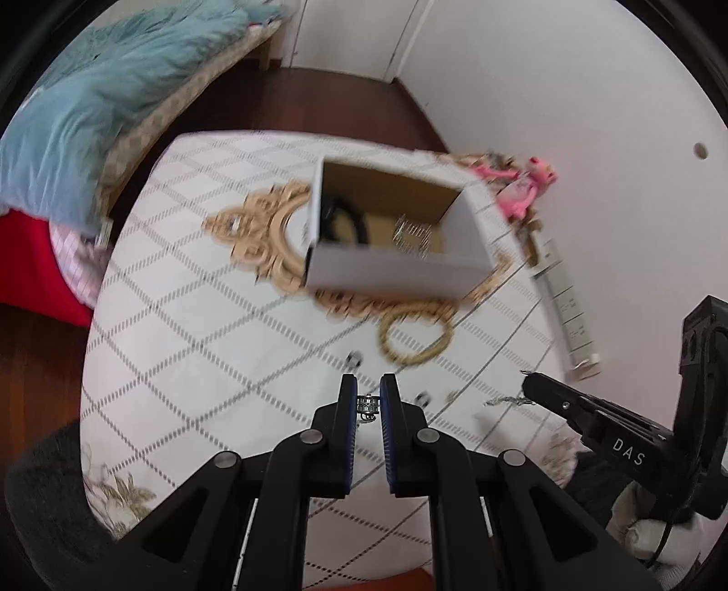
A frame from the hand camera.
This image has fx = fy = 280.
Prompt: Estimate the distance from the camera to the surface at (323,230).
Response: 28.2 cm

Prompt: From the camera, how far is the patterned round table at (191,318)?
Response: 21.6 cm

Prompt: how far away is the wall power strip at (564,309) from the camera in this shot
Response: 69.5 cm

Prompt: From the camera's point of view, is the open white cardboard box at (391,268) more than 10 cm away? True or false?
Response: true

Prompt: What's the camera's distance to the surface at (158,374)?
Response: 18.6 cm

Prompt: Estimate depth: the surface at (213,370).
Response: 20.5 cm

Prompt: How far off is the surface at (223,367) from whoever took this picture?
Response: 20.9 cm

